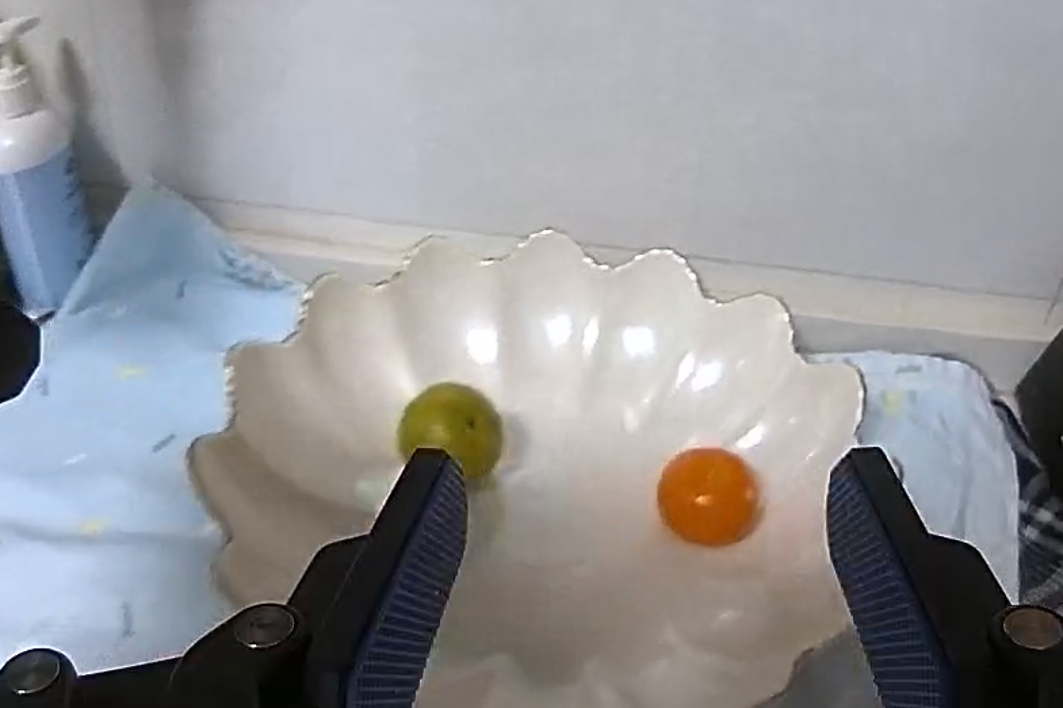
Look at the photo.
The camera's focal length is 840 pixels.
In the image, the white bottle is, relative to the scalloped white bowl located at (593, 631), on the left.
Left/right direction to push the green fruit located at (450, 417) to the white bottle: left.
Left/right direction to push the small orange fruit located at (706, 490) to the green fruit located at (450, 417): left.
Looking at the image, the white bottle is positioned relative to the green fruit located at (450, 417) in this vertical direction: up.
